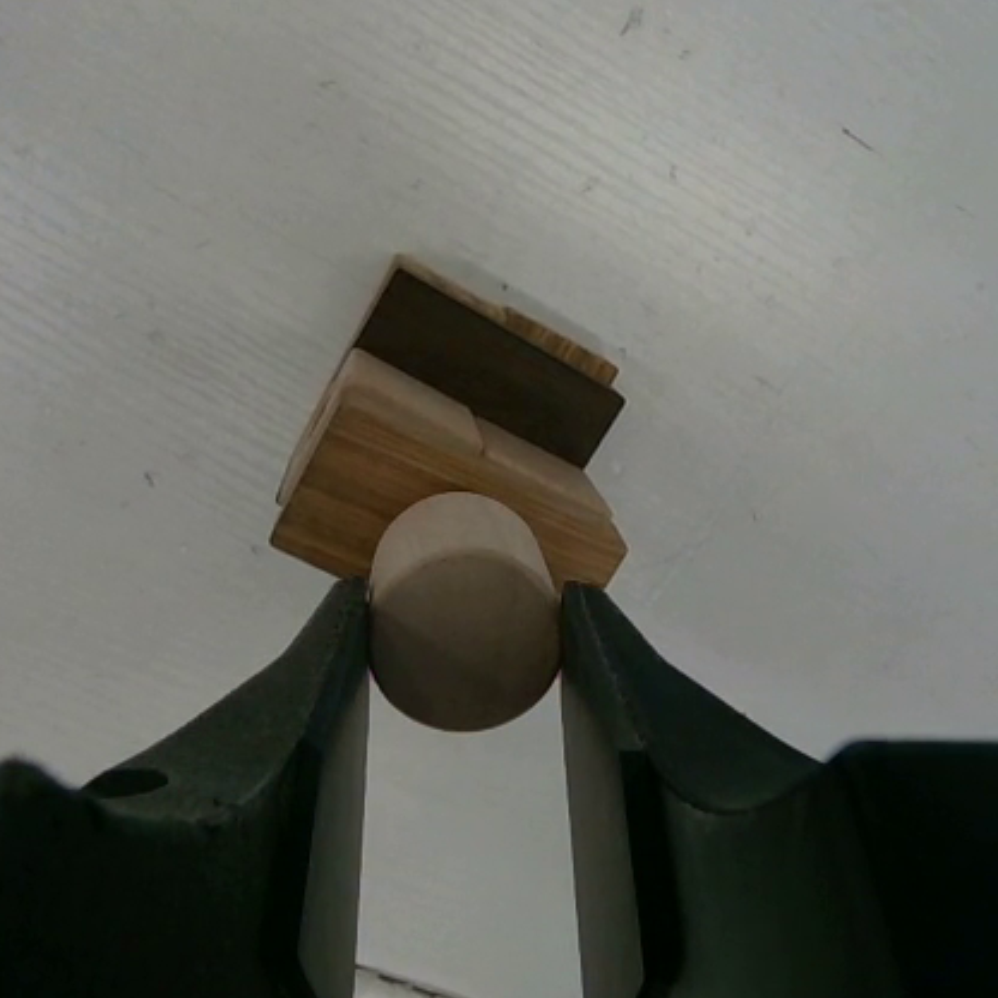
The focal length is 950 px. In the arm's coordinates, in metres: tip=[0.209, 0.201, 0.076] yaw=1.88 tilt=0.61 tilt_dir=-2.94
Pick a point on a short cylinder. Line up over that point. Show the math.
Short cylinder: pixel (461, 627)
Spot straight below the gripper: (475, 581)
Gap right in the picture ~ -0.003 m
Gap up in the picture ~ -0.002 m
Picture right, in the arm's axes = (cos(yaw), sin(yaw)) = (cos(1.88), sin(1.88)) = (-0.304, 0.953)
Picture up, in the arm's axes = (-sin(yaw), cos(yaw)) = (-0.953, -0.304)
Move = gap right * picture right + gap up * picture up = -0.003 * (-0.304, 0.953) + (-0.002) * (-0.953, -0.304) = (0.003, -0.002) m
New position = tip + move = (0.209, 0.201) + (0.003, -0.002) = (0.212, 0.199) m
Distance to move = sqrt(0.003**2 + (-0.002)**2) = 0.004 m
Lined up already (within 0.02 m)? 0.004 < 0.02, so yes
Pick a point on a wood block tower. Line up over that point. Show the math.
Wood block tower: pixel (418, 466)
Spot straight below the gripper: (475, 581)
Gap right in the picture ~ -0.009 m
Gap up in the picture ~ 0.012 m
Picture right, in the arm's axes = (cos(yaw), sin(yaw)) = (cos(1.88), sin(1.88)) = (-0.304, 0.953)
Picture up, in the arm's axes = (-sin(yaw), cos(yaw)) = (-0.953, -0.304)
Move = gap right * picture right + gap up * picture up = -0.009 * (-0.304, 0.953) + 0.012 * (-0.953, -0.304) = (-0.009, -0.012) m
New position = tip + move = (0.209, 0.201) + (-0.009, -0.012) = (0.200, 0.189) m
Distance to move = sqrt((-0.009)**2 + (-0.012)**2) = 0.015 m
Lined up already (within 0.02 m)? 0.015 < 0.02, so yes
